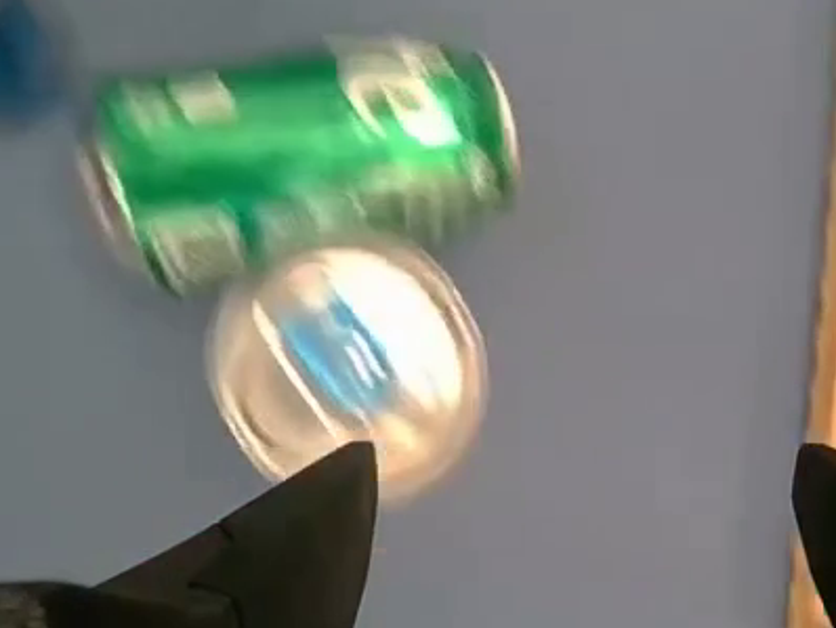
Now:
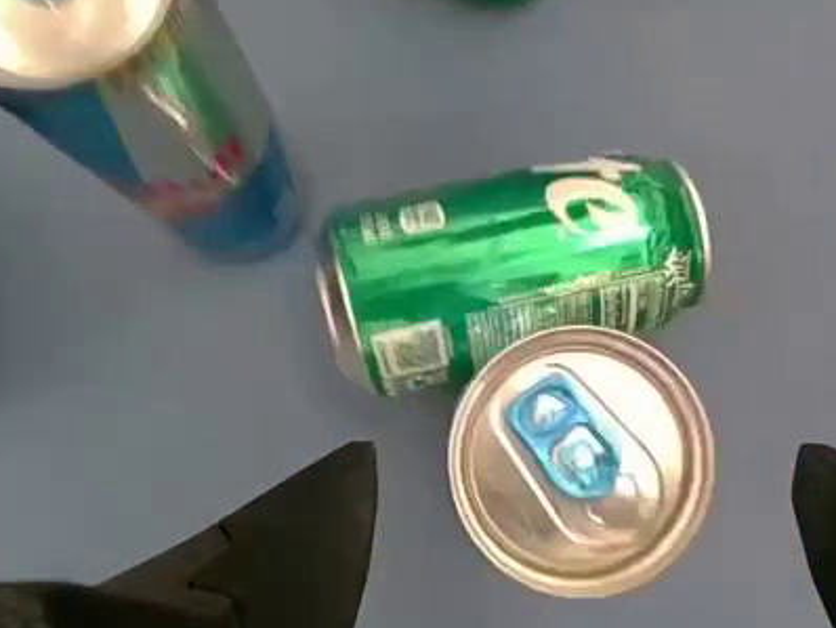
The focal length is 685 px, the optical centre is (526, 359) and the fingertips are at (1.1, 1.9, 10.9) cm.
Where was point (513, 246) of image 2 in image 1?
[308, 138]
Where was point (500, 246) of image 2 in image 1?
[294, 137]
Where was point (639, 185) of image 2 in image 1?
[444, 82]
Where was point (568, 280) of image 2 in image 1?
[368, 178]
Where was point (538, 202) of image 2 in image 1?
[334, 92]
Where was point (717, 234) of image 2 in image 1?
[524, 137]
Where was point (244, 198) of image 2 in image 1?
out of view
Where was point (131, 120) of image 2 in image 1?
out of view
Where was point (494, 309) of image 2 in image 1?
[289, 205]
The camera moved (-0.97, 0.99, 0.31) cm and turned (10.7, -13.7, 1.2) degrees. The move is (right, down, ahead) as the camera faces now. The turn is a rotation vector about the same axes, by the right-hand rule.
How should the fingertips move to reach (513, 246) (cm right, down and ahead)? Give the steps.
In image 1: (308, 138)
Lens distortion: small
Without the rotation = (308, 138) rotated by (-10.7, 13.7, -1.2) degrees = (481, 282)
Shift in y = 282 - 246 = 36 px
Pixels from centre = 282 - 359 = -77 px
Depth = (focal length × move down - pixels from centre × move ahead) / shift = (685 × 0.99 - (-77) × 0.31) / 36 = (678.15 - (-23.87)) / 36 = 702.02 / 36 = 19.5 cm
Right of the camera = (x - centre x) × depth / focal length = (513 - 526) × 19.5 / 685 = -0.4 cm
Down from the camera = (y - centre y) × depth / focal length = (246 - 359) × 19.5 / 685 = -3.2 cm
Offset = (right, down, depth) - fingertips = (-0.4, -3.2, 19.5) - (1.1, 1.9, 10.9) = (-1.5, -5.1, 8.6) cm
Is that point where the fingertips would close? no
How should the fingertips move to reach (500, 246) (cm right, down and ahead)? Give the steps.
In image 1: (294, 137)
Lens distortion: small
Without the rotation = (294, 137) rotated by (-10.7, 13.7, -1.2) degrees = (469, 282)
Shift in y = 282 - 246 = 36 px
Pixels from centre = 282 - 359 = -77 px
Depth = (focal length × move down - pixels from centre × move ahead) / shift = (685 × 0.99 - (-77) × 0.31) / 36 = (678.15 - (-23.87)) / 36 = 702.02 / 36 = 19.5 cm
Right of the camera = (x - centre x) × depth / focal length = (500 - 526) × 19.5 / 685 = -0.7 cm
Down from the camera = (y - centre y) × depth / focal length = (246 - 359) × 19.5 / 685 = -3.2 cm
Offset = (right, down, depth) - fingertips = (-0.7, -3.2, 19.5) - (1.1, 1.9, 10.9) = (-1.8, -5.1, 8.6) cm
Is that point where the fingertips would close? no
